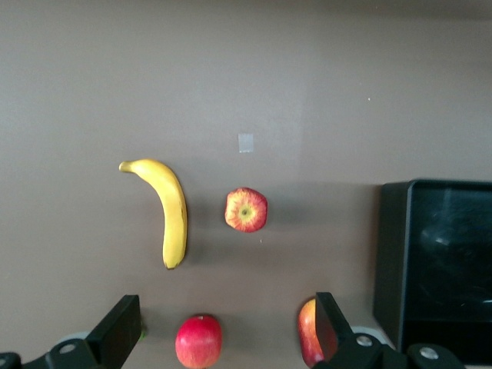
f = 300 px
Please provide the x, y, z coordinates, in m, of the red-and-yellow apple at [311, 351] in a frame centered at the closed fingertips of the gripper and aligned with the camera (x right, y down, z forward).
Answer: (0.113, 0.203, 0.314)
How far and in which direction is the banana from the gripper's fingertips? Give it as x, y, z in m using camera axes x right, y down, z forward.
Answer: (-0.133, -0.085, 0.301)
